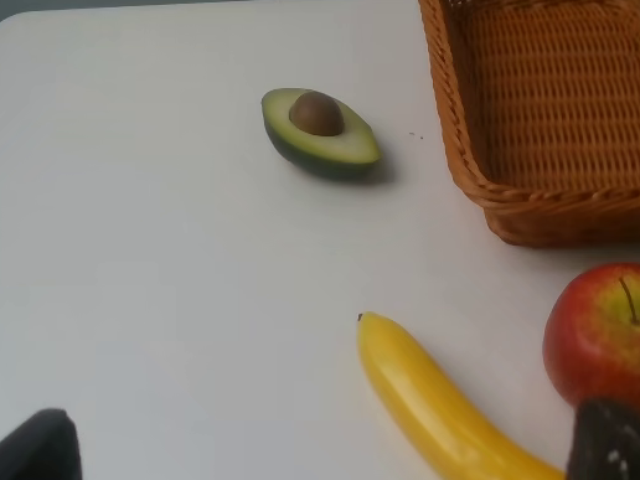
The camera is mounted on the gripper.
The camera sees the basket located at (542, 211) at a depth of 41.1 cm.
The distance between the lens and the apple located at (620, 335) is 36.1 cm.
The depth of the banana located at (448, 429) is 36.4 cm.
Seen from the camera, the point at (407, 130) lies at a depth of 55.2 cm.
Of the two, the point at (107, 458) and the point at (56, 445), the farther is the point at (107, 458).
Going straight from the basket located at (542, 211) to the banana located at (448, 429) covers 13.0 cm.
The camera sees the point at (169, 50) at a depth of 61.8 cm.
